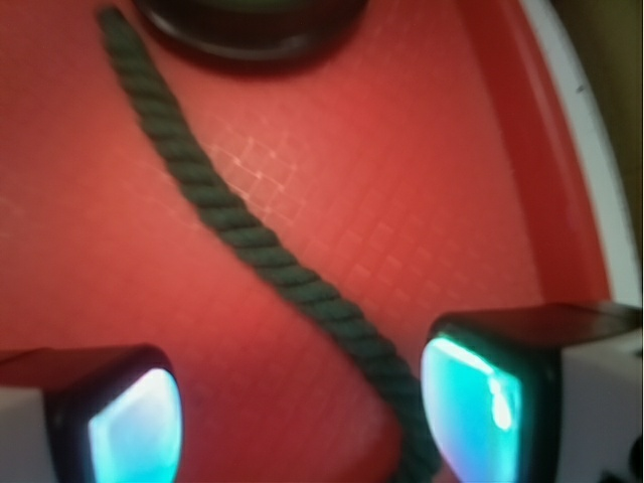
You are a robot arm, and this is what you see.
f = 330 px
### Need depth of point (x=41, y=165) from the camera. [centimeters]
Approx. 9.8 cm.

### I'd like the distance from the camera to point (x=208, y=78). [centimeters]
Approx. 10.9 cm.

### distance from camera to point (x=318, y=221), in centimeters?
Approx. 11.1 cm.

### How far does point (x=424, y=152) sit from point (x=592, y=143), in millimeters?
Approx. 87 mm.

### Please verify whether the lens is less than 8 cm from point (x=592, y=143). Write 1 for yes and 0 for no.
0

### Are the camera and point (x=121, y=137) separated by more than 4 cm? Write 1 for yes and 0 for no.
1

